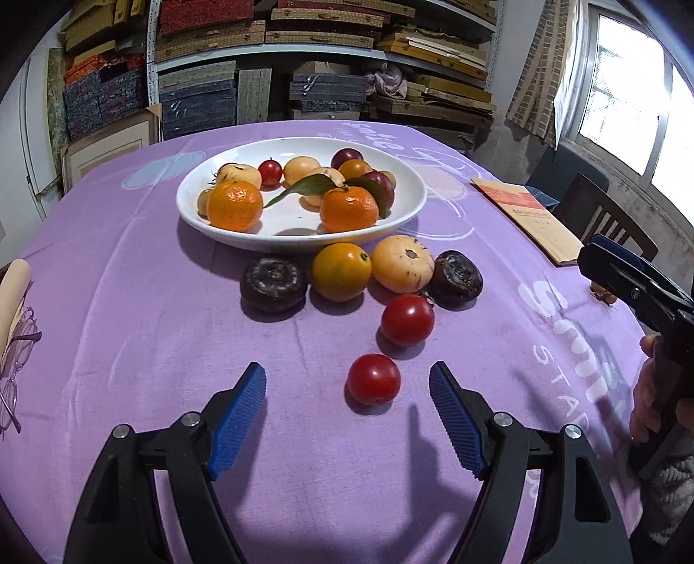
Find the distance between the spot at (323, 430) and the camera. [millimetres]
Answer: around 124 mm
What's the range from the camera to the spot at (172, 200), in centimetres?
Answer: around 26.3 cm
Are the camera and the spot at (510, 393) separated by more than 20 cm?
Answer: no
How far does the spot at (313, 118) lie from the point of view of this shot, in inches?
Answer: around 44.2 in
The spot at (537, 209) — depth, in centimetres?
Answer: around 36.7 cm
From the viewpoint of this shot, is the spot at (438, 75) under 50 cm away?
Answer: no
